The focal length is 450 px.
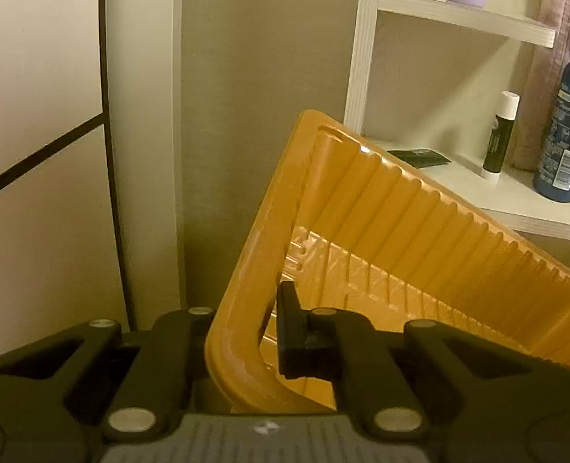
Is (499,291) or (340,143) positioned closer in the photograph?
(340,143)

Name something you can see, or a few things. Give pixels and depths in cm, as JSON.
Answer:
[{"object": "tilted orange ribbed plastic tray", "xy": [399, 245], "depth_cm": 28.0}]

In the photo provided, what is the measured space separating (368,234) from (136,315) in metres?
0.325

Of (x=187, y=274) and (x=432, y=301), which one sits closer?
(x=432, y=301)

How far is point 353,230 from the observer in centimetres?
27.8

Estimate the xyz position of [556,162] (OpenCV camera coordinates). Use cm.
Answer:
(21.1, -4.8, 30.1)

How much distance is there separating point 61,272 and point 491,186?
357 millimetres

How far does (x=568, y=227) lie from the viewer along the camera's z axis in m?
0.289

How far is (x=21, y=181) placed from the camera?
27.8 cm

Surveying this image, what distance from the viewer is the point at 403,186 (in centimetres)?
26.2

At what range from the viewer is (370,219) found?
27.4 cm

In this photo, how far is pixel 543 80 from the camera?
1.012 feet

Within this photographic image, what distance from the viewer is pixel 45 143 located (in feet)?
0.970

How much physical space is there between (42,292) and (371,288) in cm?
25.3

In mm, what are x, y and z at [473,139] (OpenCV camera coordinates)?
(166, -77, 364)

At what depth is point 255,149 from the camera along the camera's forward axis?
42.0cm

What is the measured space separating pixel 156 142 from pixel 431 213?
243 millimetres

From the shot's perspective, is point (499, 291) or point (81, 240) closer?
point (499, 291)
